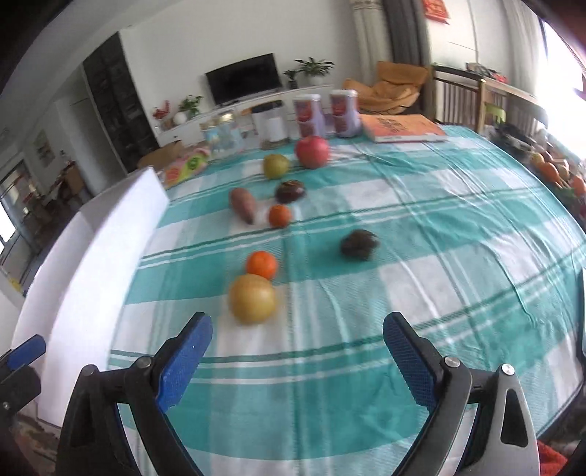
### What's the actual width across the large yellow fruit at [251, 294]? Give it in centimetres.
4.3 cm.

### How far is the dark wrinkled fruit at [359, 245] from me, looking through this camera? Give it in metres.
0.230 m.

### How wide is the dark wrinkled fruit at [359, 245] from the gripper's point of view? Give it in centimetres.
3.7 cm.

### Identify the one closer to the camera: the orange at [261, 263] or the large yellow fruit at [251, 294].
The large yellow fruit.

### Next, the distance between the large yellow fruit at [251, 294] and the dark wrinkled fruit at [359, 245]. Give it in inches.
4.7 in.

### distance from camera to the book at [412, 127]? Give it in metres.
0.440 m.

